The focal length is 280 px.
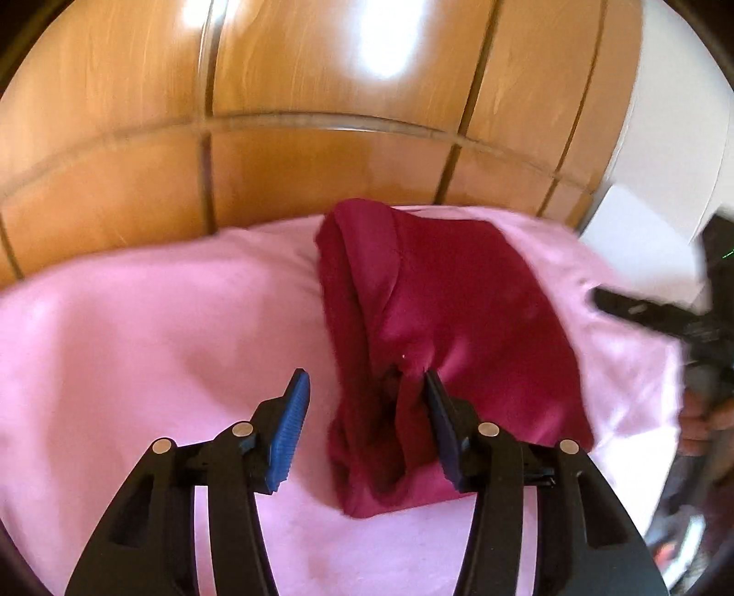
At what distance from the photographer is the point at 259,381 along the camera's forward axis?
0.183 m

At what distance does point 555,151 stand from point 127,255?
0.869 m

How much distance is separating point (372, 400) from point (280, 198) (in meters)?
0.323

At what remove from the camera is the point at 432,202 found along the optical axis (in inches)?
19.45

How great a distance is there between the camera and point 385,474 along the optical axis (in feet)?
0.394

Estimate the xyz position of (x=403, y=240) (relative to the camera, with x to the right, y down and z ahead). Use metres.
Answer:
(0.030, -0.057, 0.233)

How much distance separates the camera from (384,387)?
150 millimetres

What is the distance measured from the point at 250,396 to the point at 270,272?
0.126m

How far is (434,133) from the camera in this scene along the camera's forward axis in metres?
0.398

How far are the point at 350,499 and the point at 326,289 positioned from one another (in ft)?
0.476

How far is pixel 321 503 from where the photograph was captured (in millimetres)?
134

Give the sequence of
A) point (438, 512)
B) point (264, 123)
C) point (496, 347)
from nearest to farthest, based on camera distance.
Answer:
point (438, 512) < point (496, 347) < point (264, 123)

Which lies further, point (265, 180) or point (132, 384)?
point (265, 180)

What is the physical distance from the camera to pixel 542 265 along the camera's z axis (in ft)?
1.355

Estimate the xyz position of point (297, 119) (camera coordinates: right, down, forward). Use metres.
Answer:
(-0.091, -0.242, 0.299)

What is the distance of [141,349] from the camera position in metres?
0.170

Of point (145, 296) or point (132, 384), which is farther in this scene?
point (145, 296)
